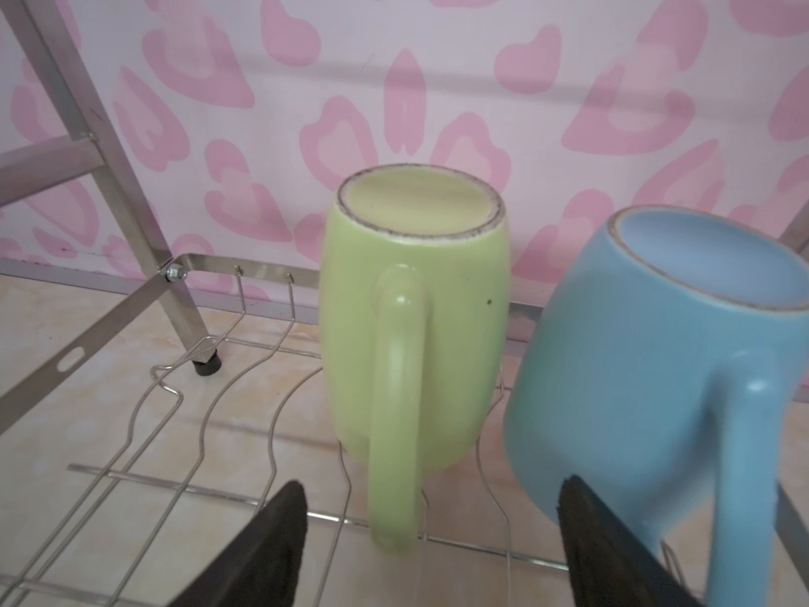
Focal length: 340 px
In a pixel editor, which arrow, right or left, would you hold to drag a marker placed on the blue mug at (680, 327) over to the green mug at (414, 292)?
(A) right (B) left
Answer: B
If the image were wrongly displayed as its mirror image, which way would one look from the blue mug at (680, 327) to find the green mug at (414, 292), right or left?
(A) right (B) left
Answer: A
